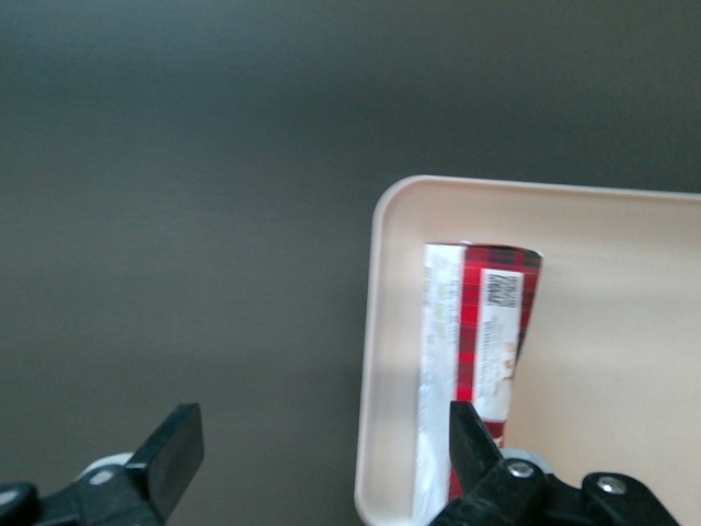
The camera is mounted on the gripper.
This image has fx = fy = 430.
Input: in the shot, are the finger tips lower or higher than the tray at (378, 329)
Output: lower
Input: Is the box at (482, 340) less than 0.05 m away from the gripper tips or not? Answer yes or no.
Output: no
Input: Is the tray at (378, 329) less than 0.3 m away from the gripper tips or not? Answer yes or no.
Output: yes
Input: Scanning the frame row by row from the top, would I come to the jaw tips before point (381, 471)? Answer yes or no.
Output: yes
